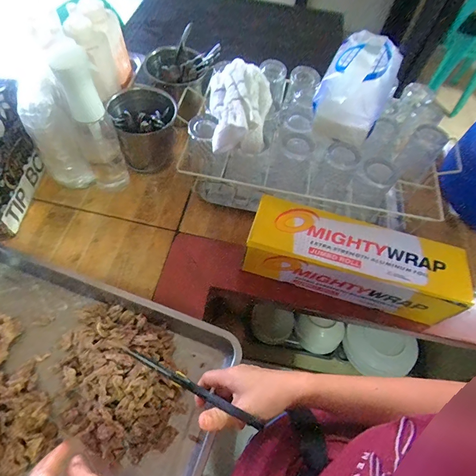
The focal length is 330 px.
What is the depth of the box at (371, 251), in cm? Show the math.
Edges: (249, 234), (474, 295)
True span ≈ 42.1 cm
Span in the image = √((474 − 249)² + (295 − 234)²) = 233 px
Distance = focal length × true span ÷ span in the image = 330 × 42.1 ÷ 233 = 59.6 cm
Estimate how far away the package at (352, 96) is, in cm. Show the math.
Edges: (383, 35), (329, 138)
True span ≈ 21.8 cm
Span in the image = √((383 − 329)² + (138 − 35)²) = 116 px
Distance = focal length × true span ÷ span in the image = 330 × 21.8 ÷ 116 = 62.0 cm
